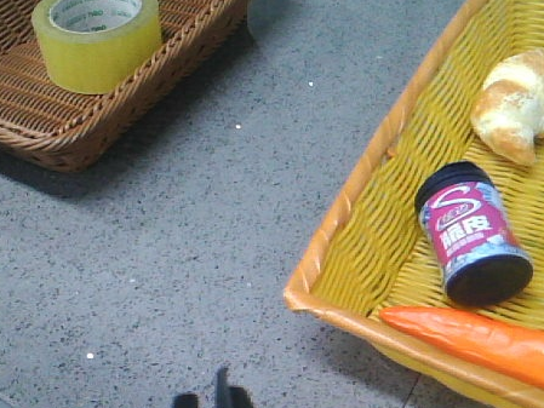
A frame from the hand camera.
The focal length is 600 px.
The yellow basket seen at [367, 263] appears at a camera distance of 35.8 centimetres.
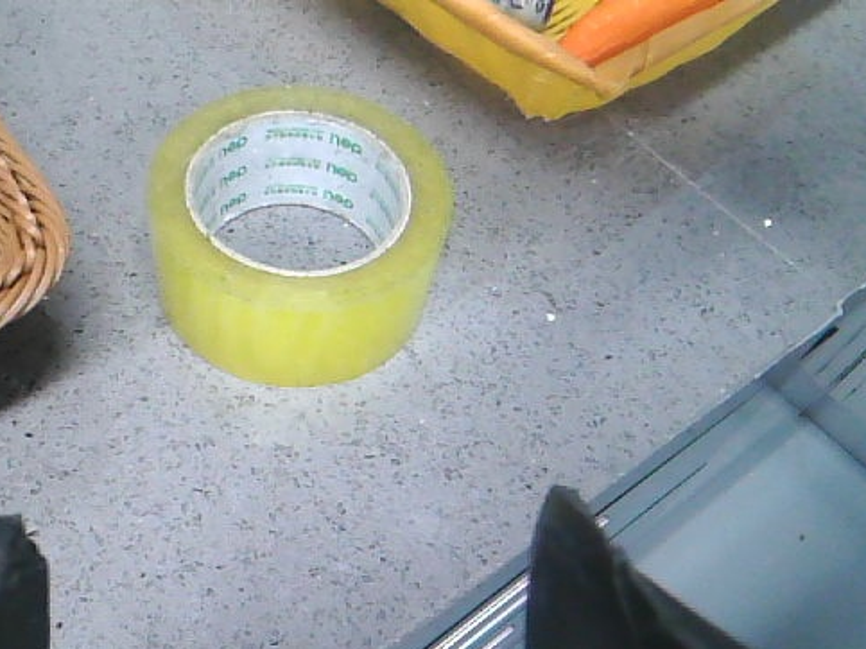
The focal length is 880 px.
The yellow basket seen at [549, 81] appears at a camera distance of 35.5 centimetres.
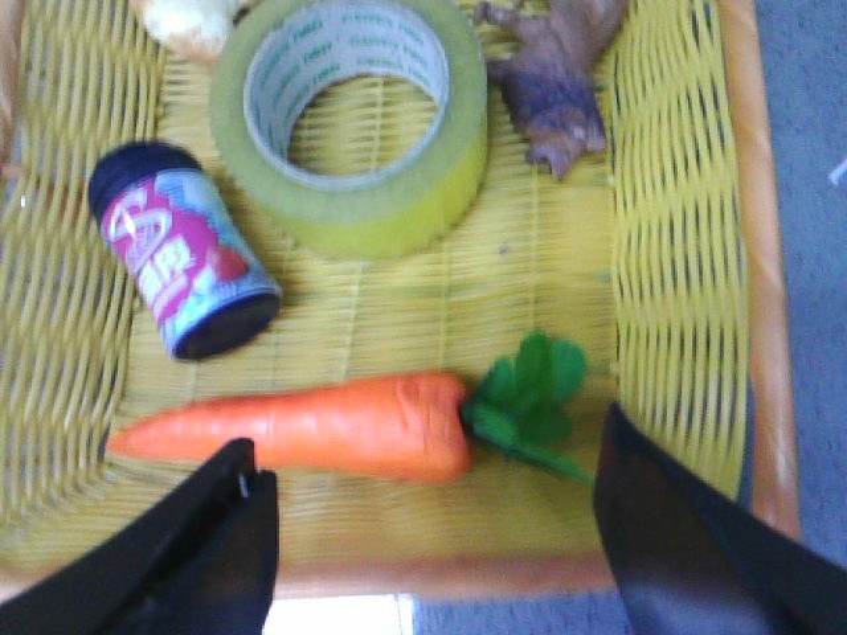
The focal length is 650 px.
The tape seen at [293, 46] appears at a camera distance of 27.8 centimetres.
